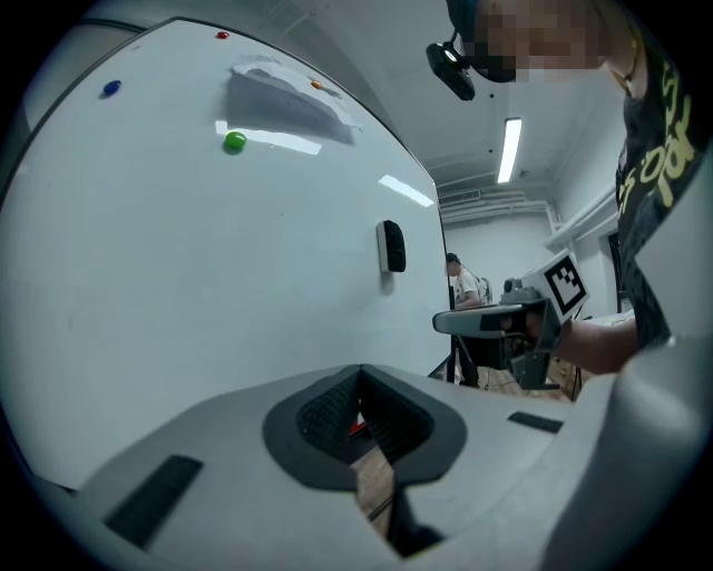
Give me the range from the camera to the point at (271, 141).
Roughly 19.4 cm

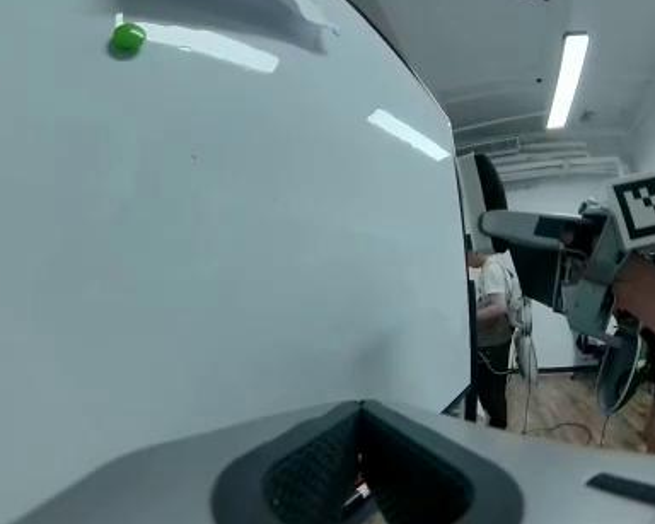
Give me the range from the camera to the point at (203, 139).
Roughly 20.5 cm

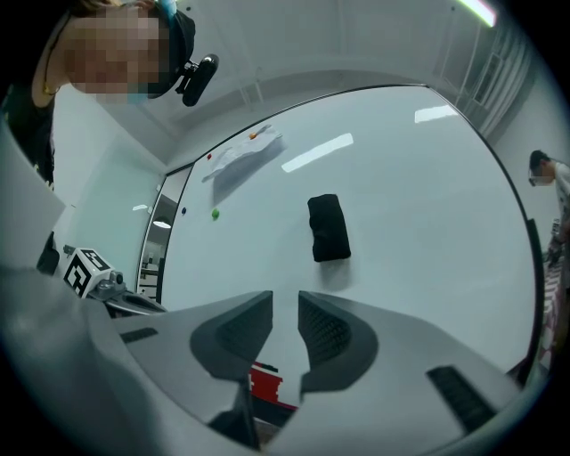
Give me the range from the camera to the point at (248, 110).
Roughly 139.5 cm

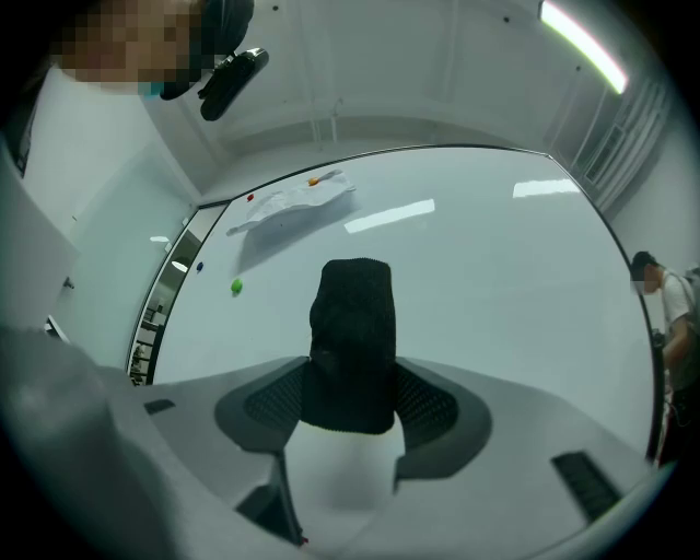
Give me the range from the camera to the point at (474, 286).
Roughly 16.9 cm

